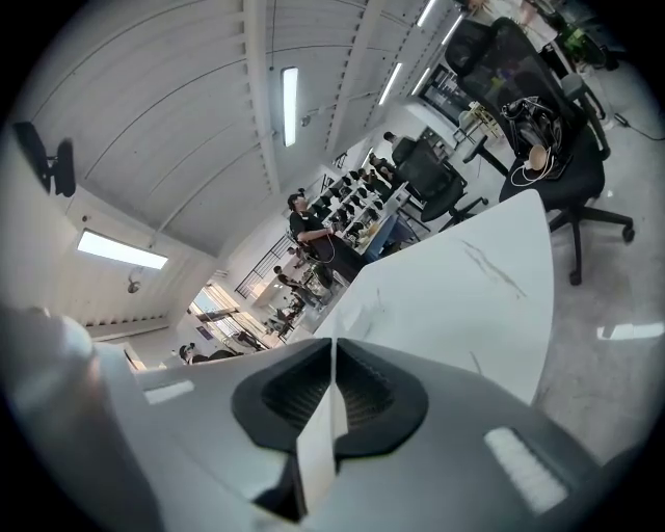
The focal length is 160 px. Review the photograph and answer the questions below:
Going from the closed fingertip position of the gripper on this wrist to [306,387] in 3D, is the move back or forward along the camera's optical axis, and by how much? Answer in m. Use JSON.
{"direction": "back", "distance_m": 0.033}

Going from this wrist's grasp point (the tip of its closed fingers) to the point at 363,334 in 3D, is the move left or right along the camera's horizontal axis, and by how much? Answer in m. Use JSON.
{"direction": "right", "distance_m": 0.063}

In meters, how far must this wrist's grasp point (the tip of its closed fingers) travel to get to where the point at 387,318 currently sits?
0.224

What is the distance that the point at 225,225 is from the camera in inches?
109.37

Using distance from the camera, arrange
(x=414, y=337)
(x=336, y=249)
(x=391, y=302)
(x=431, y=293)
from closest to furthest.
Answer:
(x=414, y=337) < (x=431, y=293) < (x=391, y=302) < (x=336, y=249)

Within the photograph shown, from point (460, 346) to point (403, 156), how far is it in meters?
2.003

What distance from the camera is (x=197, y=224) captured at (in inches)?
82.24

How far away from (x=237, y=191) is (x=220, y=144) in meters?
1.001

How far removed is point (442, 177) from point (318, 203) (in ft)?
7.081

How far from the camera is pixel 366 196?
3.249m

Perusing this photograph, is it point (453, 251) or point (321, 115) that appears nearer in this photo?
point (453, 251)

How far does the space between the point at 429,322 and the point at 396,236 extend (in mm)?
2055

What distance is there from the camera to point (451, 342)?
0.138m

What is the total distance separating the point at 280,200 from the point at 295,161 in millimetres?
967

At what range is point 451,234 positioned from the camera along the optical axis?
284 mm

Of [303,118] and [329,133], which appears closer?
[303,118]

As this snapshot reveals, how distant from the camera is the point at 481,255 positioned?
0.578ft

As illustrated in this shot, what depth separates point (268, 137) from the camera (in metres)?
1.863

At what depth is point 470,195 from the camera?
1.643m

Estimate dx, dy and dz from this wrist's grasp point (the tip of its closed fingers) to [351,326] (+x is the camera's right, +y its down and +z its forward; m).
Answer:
(0.038, 0.073, 0.185)

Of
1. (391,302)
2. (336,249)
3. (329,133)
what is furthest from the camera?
(329,133)

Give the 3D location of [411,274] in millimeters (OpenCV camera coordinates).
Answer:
(170, 28, 329)

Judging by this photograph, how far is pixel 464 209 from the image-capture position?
1.331 m

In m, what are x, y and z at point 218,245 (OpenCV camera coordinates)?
(-2.543, -0.355, 2.939)

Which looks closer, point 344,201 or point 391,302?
point 391,302

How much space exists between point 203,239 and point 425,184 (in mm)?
3643

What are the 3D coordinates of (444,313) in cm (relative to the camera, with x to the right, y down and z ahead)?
(14.2, 6.7, 17.7)
